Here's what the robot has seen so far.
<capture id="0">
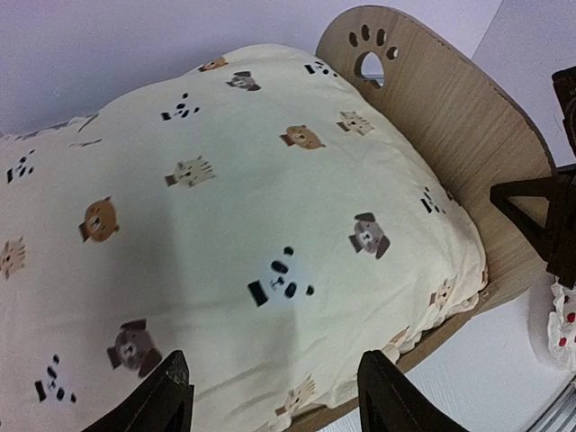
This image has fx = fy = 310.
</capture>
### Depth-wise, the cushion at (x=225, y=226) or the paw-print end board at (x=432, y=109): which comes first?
cushion

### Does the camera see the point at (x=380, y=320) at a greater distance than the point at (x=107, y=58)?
no

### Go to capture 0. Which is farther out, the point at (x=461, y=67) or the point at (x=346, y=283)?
point at (x=461, y=67)

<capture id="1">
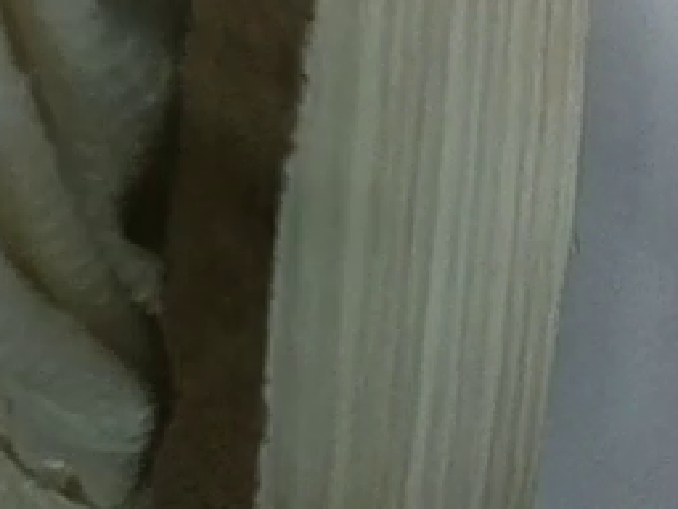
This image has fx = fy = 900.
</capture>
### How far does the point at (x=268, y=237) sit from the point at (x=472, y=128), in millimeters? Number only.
25

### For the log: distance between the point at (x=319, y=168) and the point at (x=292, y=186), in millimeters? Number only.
3

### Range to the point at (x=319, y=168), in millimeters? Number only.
68

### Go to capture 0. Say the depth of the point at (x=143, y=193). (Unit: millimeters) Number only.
192

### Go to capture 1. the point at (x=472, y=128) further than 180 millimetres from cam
no

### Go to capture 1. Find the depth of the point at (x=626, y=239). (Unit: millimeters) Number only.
176

